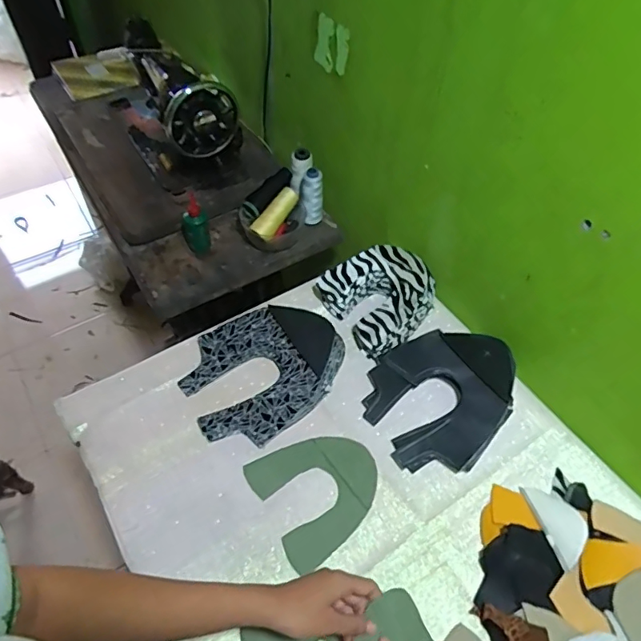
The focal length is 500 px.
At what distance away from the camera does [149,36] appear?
3.127ft

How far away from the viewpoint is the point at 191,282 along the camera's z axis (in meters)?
0.867

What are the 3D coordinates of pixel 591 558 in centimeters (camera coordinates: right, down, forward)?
(32.7, 28.7, 61.5)

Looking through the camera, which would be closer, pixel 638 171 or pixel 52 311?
pixel 638 171

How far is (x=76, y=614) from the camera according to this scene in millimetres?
385

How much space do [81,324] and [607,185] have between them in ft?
5.368

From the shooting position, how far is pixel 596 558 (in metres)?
0.615

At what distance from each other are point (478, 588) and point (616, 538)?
18.6 cm

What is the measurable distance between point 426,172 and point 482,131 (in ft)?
0.426

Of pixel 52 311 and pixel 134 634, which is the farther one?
pixel 52 311

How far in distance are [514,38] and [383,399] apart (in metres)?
0.489

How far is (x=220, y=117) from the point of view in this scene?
89.4 centimetres

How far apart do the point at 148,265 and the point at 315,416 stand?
1.396 ft

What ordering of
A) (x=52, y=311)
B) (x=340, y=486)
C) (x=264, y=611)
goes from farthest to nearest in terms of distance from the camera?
(x=52, y=311)
(x=340, y=486)
(x=264, y=611)

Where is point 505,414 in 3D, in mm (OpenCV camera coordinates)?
(263, 133, 718)

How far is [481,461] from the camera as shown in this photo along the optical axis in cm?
70.6

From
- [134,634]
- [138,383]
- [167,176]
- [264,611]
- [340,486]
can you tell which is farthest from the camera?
[167,176]

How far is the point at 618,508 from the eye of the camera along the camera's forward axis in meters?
0.672

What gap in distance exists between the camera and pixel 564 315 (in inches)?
26.28

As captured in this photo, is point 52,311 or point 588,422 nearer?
point 588,422

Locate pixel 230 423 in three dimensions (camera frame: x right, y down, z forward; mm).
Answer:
(-127, 145, 702)

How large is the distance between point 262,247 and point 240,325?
213mm

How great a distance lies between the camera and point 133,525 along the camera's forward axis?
63.0cm
